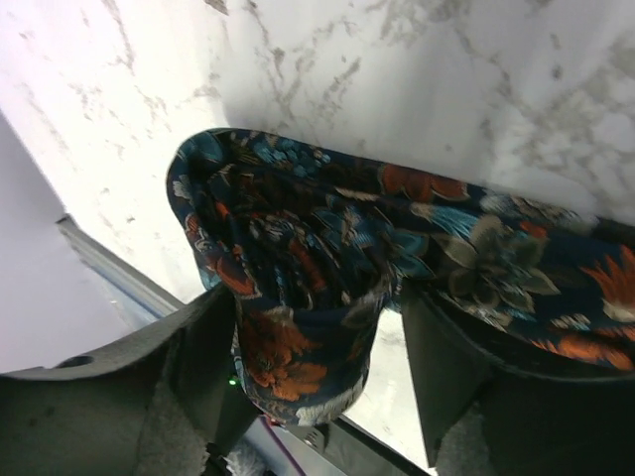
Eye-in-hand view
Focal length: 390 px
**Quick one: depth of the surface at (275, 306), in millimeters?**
103

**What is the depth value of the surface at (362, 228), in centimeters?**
12.2

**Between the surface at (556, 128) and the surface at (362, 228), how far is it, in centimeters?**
5.8

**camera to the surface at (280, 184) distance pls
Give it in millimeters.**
136

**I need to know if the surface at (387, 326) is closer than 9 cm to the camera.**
no

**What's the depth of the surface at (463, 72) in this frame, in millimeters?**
92

